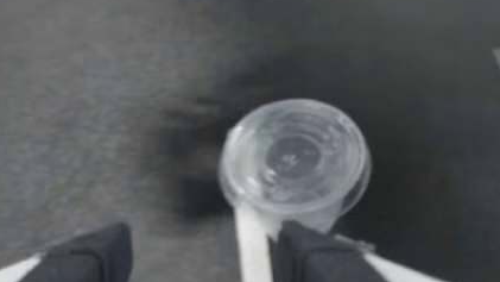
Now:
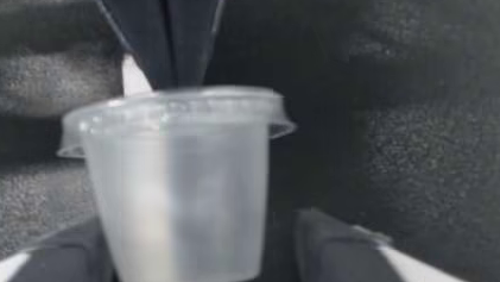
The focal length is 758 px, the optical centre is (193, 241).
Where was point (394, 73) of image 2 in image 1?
[400, 130]
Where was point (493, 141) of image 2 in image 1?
[466, 165]
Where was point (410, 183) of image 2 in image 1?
[414, 191]
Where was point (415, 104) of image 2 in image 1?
[414, 147]
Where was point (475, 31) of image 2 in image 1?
[449, 104]
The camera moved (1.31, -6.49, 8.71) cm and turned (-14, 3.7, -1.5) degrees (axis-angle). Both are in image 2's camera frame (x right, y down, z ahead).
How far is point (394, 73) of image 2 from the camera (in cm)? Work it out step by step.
In image 1: (400, 130)
Lens distortion: small
Without the rotation = (400, 130) rotated by (14, -3.7, 1.5) degrees = (366, -62)
Parallax in y = -62 - 73 = -135 px
Pixels from centre = -62 - 241 = -303 px
Depth = (focal length × move down - pixels from centre × move ahead) / parallax = (758 × (-6.49) - (-303) × 8.71) / (-135) = (-4919.42 - (-2639.13)) / (-135) = -2280.29 / (-135) = 16.9 cm
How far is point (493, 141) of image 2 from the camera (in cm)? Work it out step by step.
In image 1: (466, 165)
Lens distortion: small
Without the rotation = (466, 165) rotated by (14, -3.7, 1.5) degrees = (429, -20)
Parallax in y = -20 - 141 = -161 px
Pixels from centre = -20 - 241 = -261 px
Depth = (focal length × move down - pixels from centre × move ahead) / parallax = (758 × (-6.49) - (-261) × 8.71) / (-161) = (-4919.42 - (-2273.31)) / (-161) = -2646.11 / (-161) = 16.4 cm
